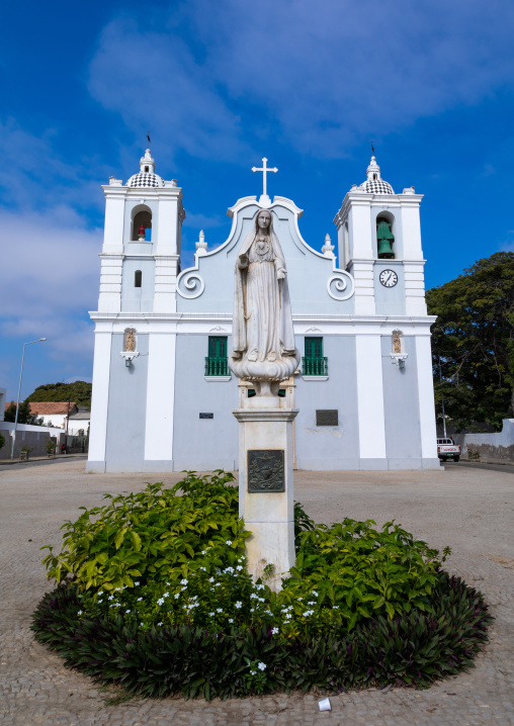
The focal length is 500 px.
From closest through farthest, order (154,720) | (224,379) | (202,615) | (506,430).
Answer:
(154,720) → (202,615) → (224,379) → (506,430)

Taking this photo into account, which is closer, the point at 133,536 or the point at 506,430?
the point at 133,536

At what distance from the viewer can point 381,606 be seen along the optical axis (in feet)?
11.1

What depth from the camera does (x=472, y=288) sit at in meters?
29.8

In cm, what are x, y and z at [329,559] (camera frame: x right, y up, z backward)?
(57, -154, -394)

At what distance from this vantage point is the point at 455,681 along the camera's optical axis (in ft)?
9.83

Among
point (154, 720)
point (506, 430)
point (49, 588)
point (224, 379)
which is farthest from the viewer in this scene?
point (506, 430)

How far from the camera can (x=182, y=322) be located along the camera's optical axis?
17516mm

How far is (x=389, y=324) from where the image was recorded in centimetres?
1794

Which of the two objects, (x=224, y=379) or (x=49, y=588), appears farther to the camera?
(x=224, y=379)

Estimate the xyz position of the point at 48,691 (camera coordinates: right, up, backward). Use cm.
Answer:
(-121, -190, -292)

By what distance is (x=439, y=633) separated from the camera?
319 centimetres

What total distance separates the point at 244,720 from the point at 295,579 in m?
1.06

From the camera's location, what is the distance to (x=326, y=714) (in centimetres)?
267

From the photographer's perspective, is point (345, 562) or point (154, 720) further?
point (345, 562)

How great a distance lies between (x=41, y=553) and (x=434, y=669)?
186 inches

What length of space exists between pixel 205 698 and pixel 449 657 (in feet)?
4.93

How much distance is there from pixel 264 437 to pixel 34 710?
2.23 meters

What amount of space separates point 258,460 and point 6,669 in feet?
6.97

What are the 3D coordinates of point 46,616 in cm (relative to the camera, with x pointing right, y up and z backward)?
(-153, -183, -365)

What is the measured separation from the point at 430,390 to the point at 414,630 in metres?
15.3

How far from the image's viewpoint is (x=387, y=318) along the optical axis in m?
17.8

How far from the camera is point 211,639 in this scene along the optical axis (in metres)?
2.94
